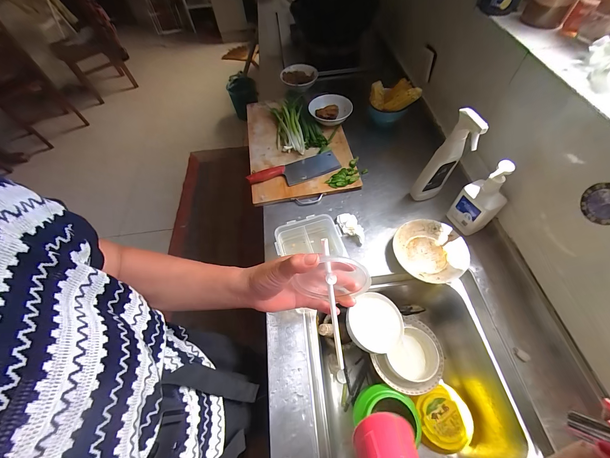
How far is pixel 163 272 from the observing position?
352 millimetres

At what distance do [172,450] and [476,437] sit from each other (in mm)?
694

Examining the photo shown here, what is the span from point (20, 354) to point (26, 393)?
2.5 cm

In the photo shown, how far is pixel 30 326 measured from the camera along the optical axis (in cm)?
18.3

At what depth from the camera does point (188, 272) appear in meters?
0.359

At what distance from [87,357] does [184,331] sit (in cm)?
22.7

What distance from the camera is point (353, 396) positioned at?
2.233ft

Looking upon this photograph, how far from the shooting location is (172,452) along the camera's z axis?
0.972ft

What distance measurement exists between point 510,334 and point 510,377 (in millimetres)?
83

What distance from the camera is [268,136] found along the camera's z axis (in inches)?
35.83

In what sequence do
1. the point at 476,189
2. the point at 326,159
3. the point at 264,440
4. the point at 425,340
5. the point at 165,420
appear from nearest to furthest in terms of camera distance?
the point at 165,420
the point at 476,189
the point at 425,340
the point at 326,159
the point at 264,440

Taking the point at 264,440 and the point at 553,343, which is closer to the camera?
the point at 553,343

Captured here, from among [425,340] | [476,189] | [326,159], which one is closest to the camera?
[476,189]

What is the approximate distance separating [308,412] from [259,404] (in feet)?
2.898

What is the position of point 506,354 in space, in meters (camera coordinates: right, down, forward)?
(0.426, 0.265, 0.544)

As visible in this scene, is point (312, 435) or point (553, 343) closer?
point (312, 435)

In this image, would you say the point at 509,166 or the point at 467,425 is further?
the point at 467,425

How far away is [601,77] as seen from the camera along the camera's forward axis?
439 millimetres

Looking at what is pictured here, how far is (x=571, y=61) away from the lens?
47.5cm

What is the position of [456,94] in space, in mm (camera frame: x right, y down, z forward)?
(497, -443, 847)

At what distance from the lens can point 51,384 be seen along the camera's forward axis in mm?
180

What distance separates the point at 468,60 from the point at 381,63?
0.428 metres

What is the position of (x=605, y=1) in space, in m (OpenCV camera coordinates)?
(0.544, -0.410, 0.465)
